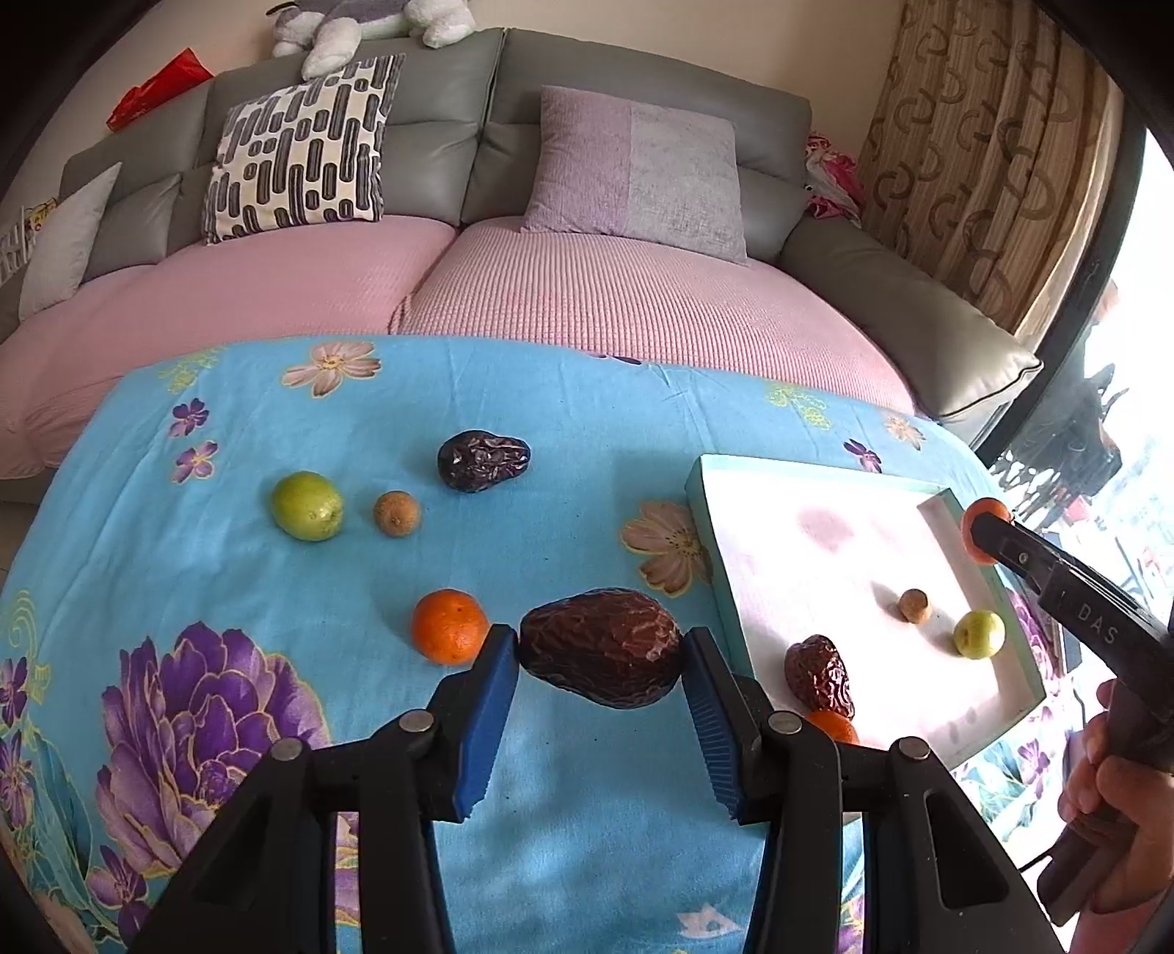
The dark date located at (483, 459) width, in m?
Looks like 0.036 m.
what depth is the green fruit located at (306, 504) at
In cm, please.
I'd estimate 20.7 cm.
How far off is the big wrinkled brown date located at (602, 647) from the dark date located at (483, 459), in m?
It's about 0.169 m.
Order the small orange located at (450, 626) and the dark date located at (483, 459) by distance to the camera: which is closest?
I'd say the small orange.
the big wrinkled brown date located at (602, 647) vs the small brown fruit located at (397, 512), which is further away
The small brown fruit, by depth.
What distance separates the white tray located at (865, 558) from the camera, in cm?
Estimated at 29.3 cm.
